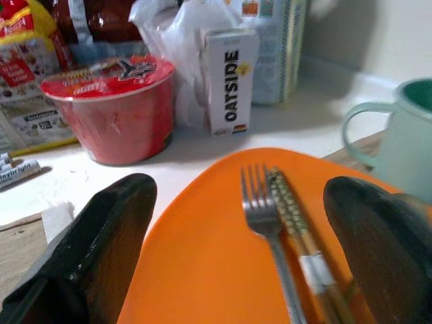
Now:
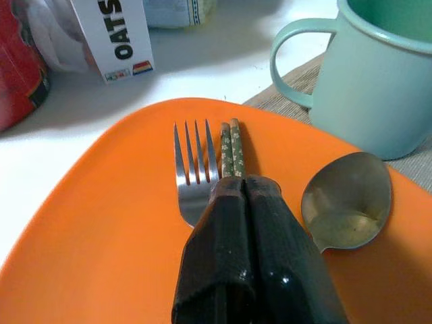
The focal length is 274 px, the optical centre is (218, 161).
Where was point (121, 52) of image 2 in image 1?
[228, 117]
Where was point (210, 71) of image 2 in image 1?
[291, 136]
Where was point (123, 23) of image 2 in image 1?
[235, 98]
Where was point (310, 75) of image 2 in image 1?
[375, 144]
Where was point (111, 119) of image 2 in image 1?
[215, 159]
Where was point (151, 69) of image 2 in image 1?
[245, 130]
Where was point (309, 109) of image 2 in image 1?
[374, 167]
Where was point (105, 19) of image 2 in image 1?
[226, 95]
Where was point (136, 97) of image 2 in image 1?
[234, 148]
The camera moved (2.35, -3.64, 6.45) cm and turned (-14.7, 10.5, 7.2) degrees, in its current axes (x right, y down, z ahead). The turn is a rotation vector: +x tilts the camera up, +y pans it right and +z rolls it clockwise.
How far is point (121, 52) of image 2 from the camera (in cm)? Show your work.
Match in image 1: (228, 117)
Lens distortion: small
With the camera's turn undone = (228, 117) rotated by (14.7, -10.5, -7.2) degrees = (165, 41)
Disparity in x = 165 − 121 = 44 px
Pixels from centre = 165 − 218 = -53 px
Depth = (focal length × move right − pixels from centre × move ahead) ÷ disparity = (274 × 2.35 − (-53) × 6.45) ÷ 44 = (643.9 − (-341.85)) ÷ 44 = 985.75 ÷ 44 = 22.4 cm
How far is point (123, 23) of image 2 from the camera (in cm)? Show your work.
Match in image 1: (235, 98)
Lens distortion: small
With the camera's turn undone = (235, 98) rotated by (14.7, -10.5, -7.2) degrees = (170, 18)
Disparity in x = 170 − 123 = 47 px
Pixels from centre = 170 − 218 = -48 px
Depth = (focal length × move right − pixels from centre × move ahead) ÷ disparity = (274 × 2.35 − (-48) × 6.45) ÷ 47 = (643.9 − (-309.6)) ÷ 47 = 953.5 ÷ 47 = 20.3 cm
